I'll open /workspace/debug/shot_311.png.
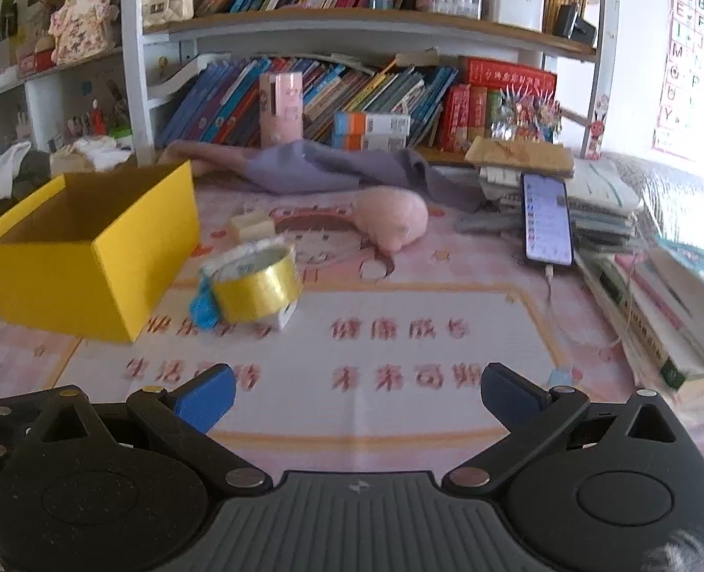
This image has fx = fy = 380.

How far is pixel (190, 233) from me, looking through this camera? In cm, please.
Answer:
46.6 cm
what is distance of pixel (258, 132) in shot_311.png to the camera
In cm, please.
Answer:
74.1 cm
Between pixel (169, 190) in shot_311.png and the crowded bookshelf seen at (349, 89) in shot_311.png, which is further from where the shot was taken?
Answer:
the crowded bookshelf seen at (349, 89) in shot_311.png
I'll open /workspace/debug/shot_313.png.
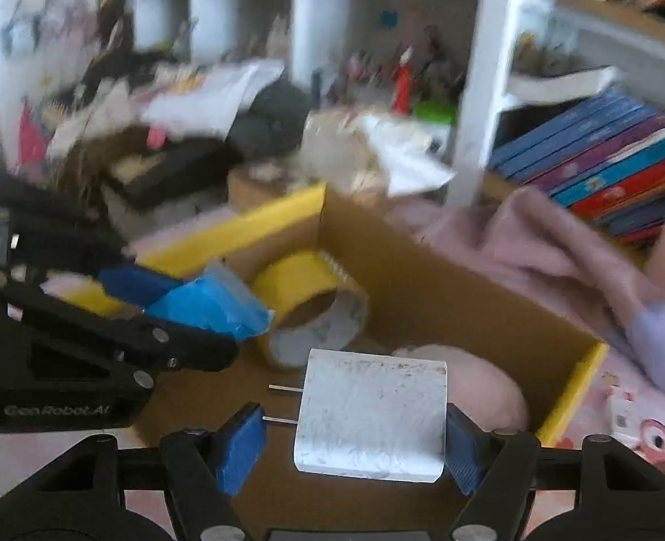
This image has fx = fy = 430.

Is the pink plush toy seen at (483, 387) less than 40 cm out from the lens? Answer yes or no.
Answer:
yes
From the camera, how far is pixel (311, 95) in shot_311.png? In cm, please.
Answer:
69.2 cm
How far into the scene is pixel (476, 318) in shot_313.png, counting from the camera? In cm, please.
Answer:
26.3 cm
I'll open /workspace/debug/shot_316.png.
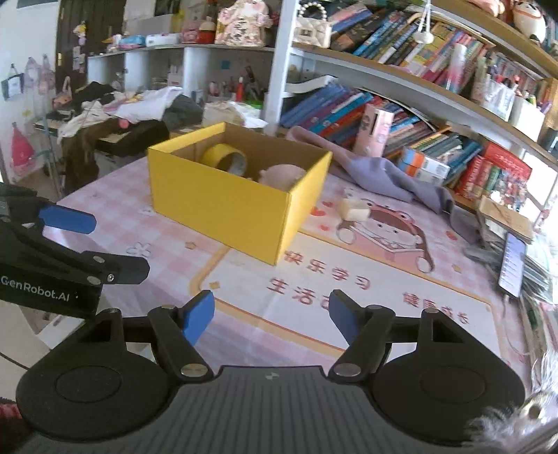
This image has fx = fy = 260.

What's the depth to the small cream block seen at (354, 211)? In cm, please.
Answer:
48.0 cm
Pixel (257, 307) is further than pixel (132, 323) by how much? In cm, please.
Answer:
22.8 cm
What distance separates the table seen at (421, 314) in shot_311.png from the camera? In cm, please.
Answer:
38.9 cm
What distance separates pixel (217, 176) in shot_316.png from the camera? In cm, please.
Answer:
32.0 cm
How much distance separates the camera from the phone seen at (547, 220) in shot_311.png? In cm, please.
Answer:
47.6 cm
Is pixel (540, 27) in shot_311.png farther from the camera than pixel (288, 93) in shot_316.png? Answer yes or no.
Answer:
no
